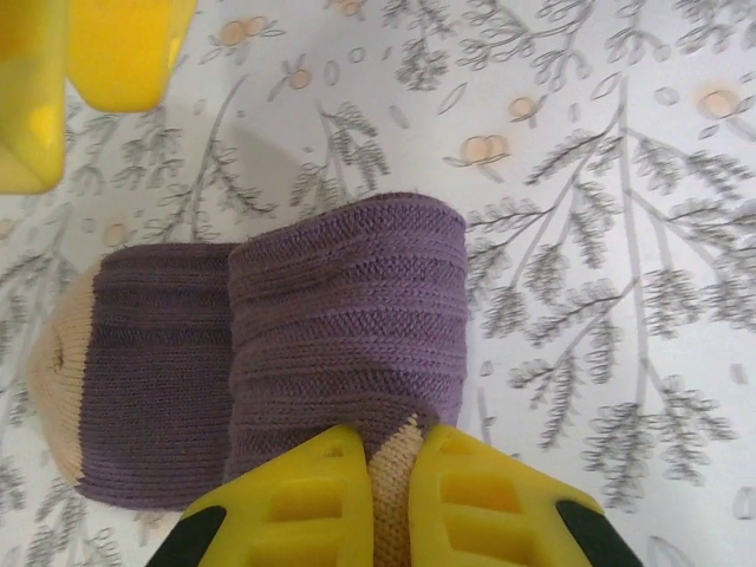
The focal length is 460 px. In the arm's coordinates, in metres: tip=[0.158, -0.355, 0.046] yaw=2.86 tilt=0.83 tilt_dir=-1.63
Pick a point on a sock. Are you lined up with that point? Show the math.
Sock: pixel (350, 306)
Spot straight below the gripper: (418, 451)
Gap right in the image: about -0.005 m
Gap up in the image: about 0.028 m
Image right, in the arm's axes = (cos(yaw), sin(yaw)) = (cos(2.86), sin(2.86)) = (-0.961, 0.278)
Image up, in the arm's axes = (-sin(yaw), cos(yaw)) = (-0.278, -0.961)
Move = gap right * image right + gap up * image up = -0.005 * (-0.961, 0.278) + 0.028 * (-0.278, -0.961) = (-0.003, -0.028) m
Goal = tip + move = (0.158, -0.355) + (-0.003, -0.028) = (0.155, -0.383) m
Length of the move = sqrt((-0.003)^2 + (-0.028)^2) = 0.028 m
Lined up (within 0.02 m)? 0.028 >= 0.02, so no
